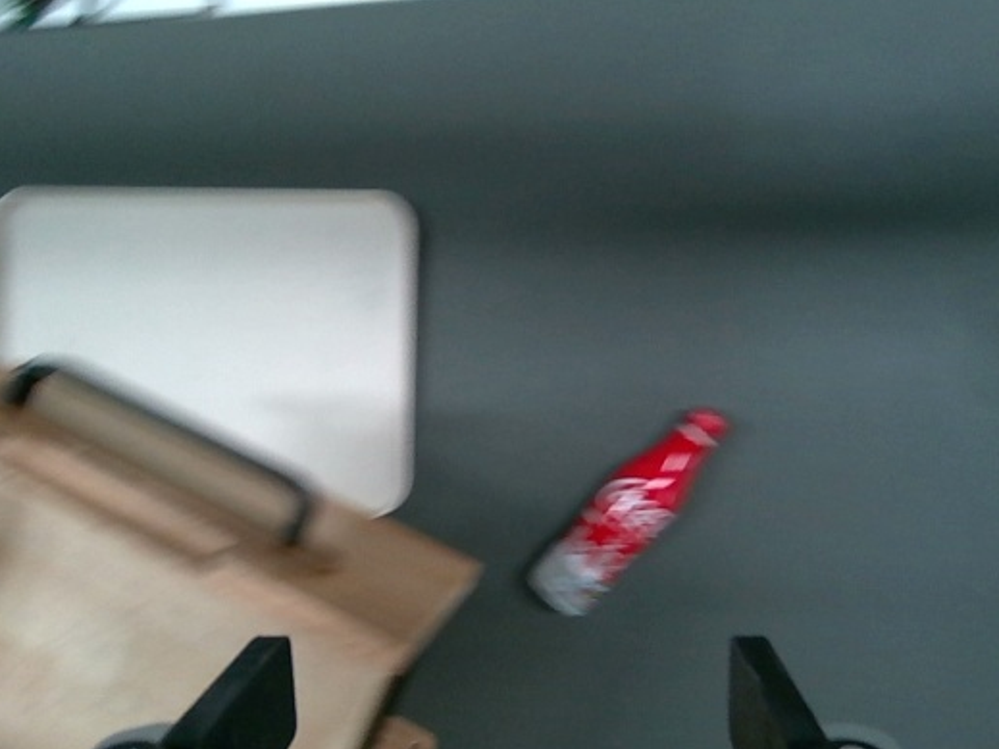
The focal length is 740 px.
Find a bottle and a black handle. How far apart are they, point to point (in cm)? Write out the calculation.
Bottle: at (641, 499), depth ≈ 56.1 cm
Black handle: at (22, 384), depth ≈ 38.2 cm
Offset across the image ≈ 35.4 cm
Depth offset = 56.1 − 38.2 = 17.9 cm
Total distance = √(offset across the image² + depth offset²) = √(35.4² + 17.9²) = 39.7 cm
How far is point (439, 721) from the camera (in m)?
0.630
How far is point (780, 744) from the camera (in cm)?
10.5
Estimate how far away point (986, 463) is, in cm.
57.4
